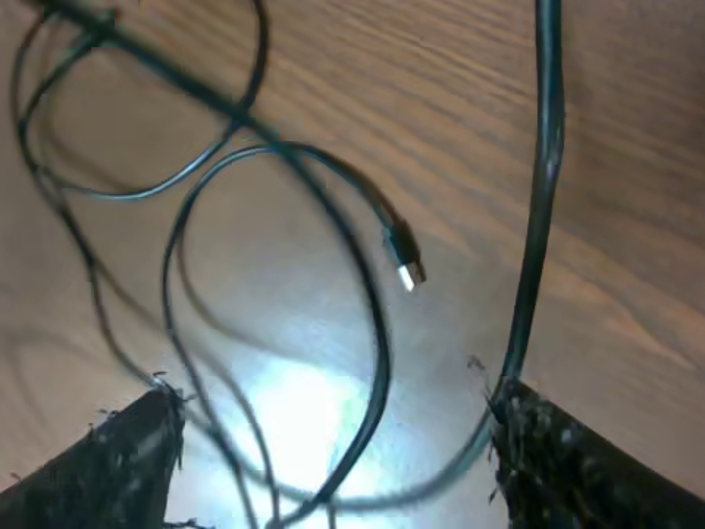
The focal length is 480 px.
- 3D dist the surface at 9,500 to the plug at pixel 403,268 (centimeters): 21.9
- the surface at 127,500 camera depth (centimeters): 8.1
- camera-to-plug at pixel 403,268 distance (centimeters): 26.4
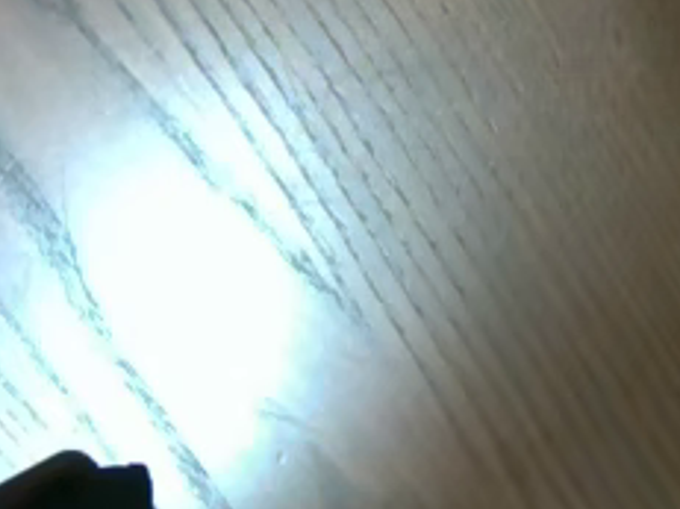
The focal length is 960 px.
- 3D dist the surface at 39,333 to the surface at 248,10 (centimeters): 11.1
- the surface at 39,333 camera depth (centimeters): 29.7
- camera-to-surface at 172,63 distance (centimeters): 26.3
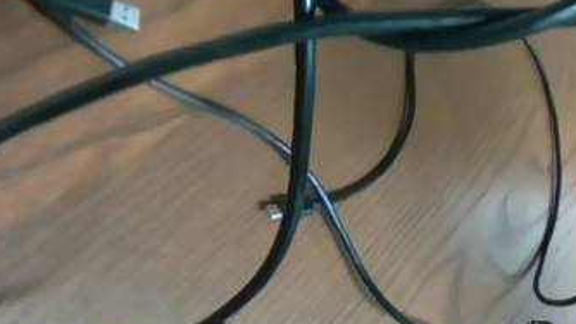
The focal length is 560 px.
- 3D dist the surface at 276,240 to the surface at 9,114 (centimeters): 12.3
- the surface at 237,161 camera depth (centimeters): 28.9
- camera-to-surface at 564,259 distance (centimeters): 45.4
